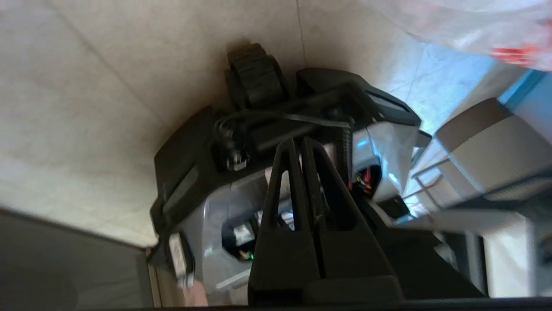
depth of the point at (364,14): 54.4cm
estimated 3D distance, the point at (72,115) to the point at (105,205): 29.6cm
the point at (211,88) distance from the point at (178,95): 6.3cm
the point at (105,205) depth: 68.4cm
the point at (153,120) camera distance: 53.7cm
